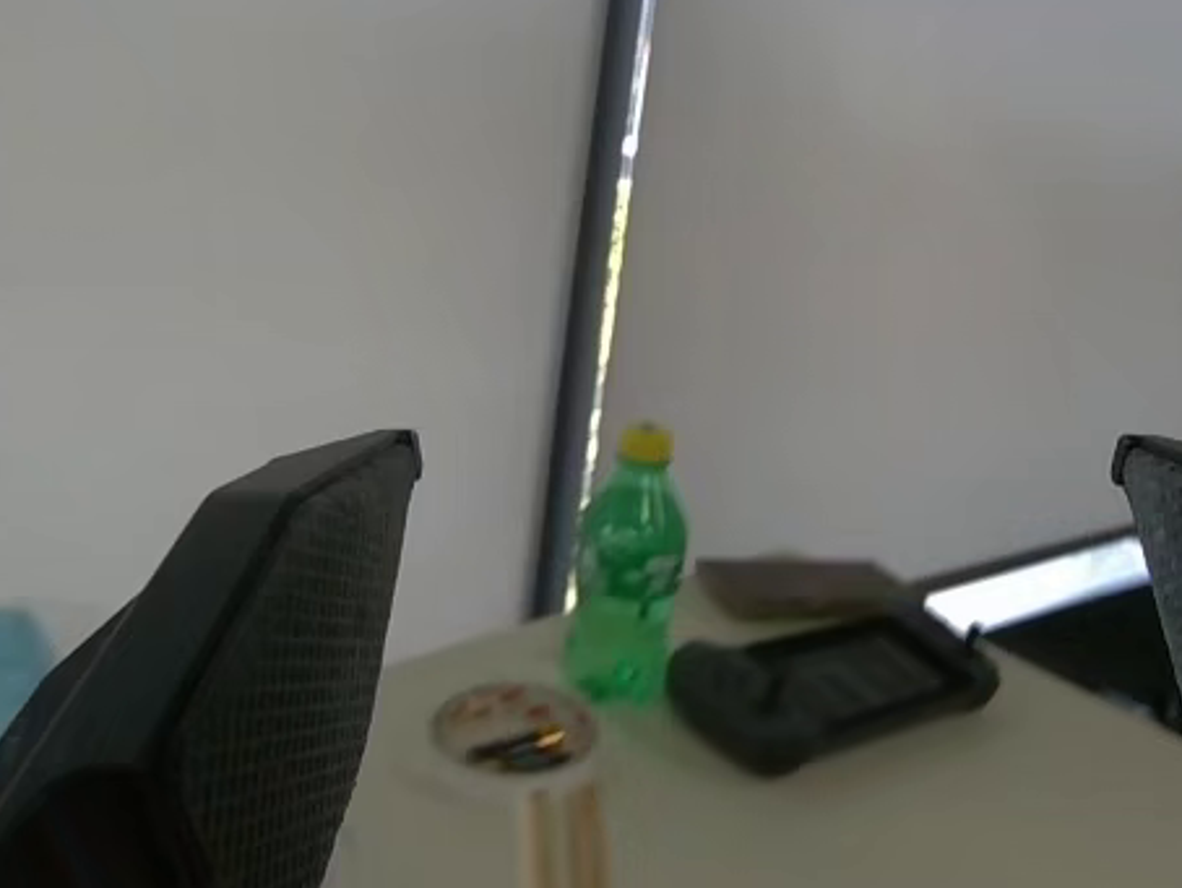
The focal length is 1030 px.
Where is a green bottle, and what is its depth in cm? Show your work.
Location: (618, 592)
Edge pixels: (611, 703), (649, 424)
Span in pixels = sqrt((649 - 611)^2 + (703 - 424)^2) = 282 px
Actual span: about 16.3 cm
Depth = focal length * actual span / span in pixels = 1030 * 16.3 / 282 = 59.5 cm
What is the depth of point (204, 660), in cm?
6.2
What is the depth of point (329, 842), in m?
0.080
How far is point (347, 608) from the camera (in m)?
0.084
